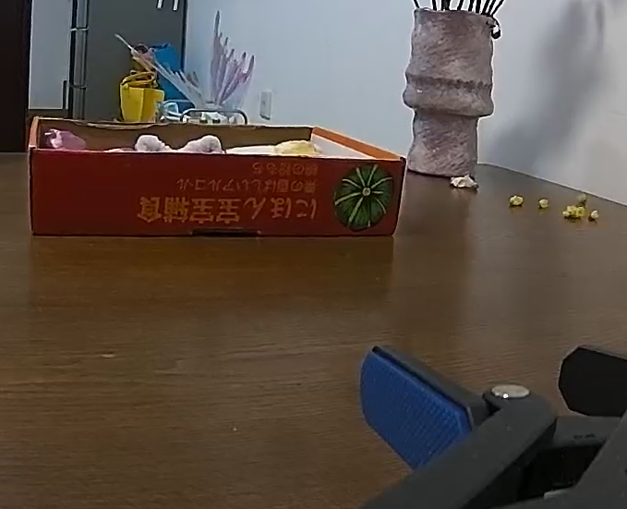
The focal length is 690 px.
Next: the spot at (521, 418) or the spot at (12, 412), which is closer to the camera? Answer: The spot at (521, 418).
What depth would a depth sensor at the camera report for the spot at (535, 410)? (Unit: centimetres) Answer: 9.8 centimetres.
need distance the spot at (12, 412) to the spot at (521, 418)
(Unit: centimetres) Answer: 24.0 centimetres.
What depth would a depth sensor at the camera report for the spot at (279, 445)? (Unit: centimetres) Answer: 28.3 centimetres.
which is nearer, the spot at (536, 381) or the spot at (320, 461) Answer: The spot at (320, 461).
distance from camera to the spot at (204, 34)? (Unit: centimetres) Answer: 296.3 centimetres.
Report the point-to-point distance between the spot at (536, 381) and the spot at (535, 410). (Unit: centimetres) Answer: 28.8 centimetres.
